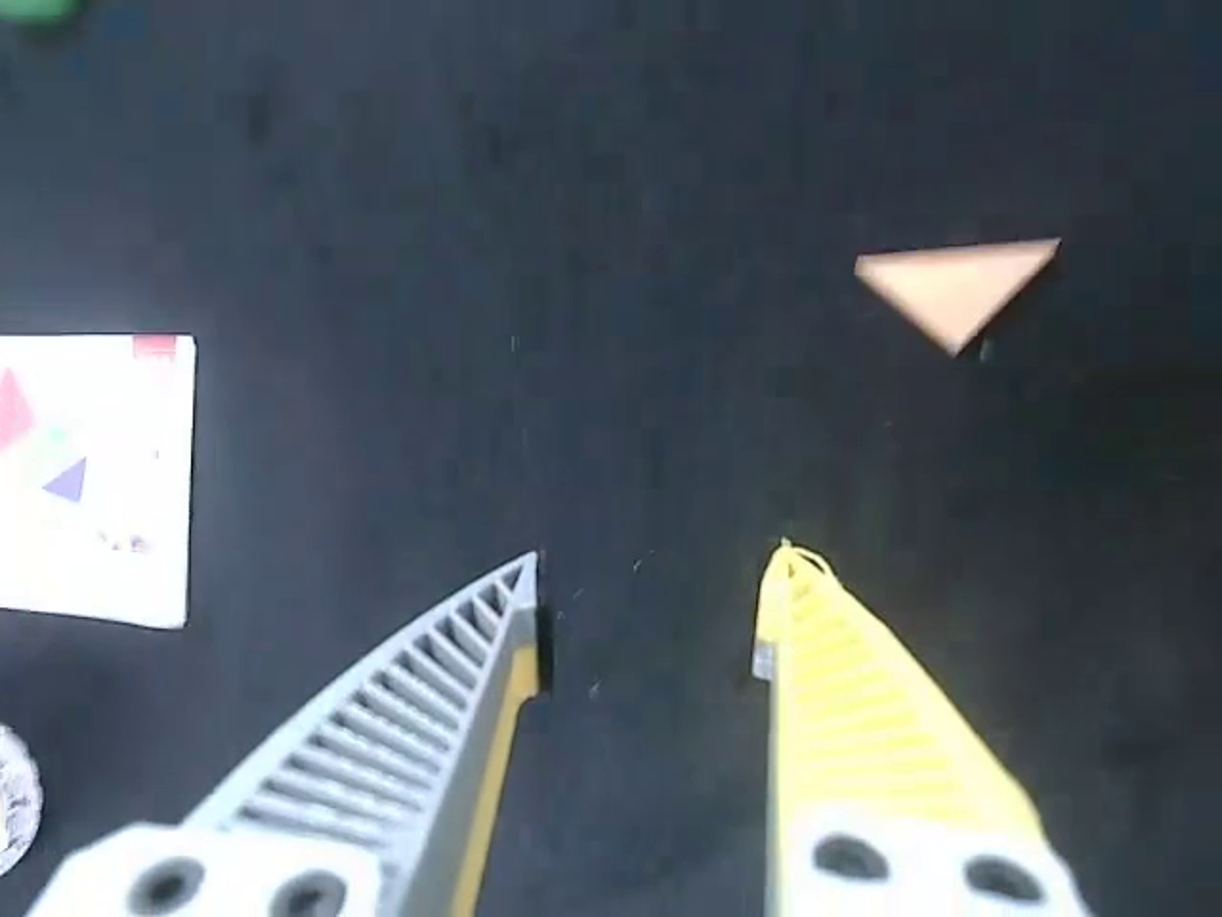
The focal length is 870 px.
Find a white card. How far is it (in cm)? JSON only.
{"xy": [96, 480], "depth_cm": 31.4}
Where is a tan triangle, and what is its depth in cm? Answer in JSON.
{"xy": [955, 281], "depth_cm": 23.0}
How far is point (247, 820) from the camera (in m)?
0.081
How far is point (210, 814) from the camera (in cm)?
8.0
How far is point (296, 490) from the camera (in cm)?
29.3
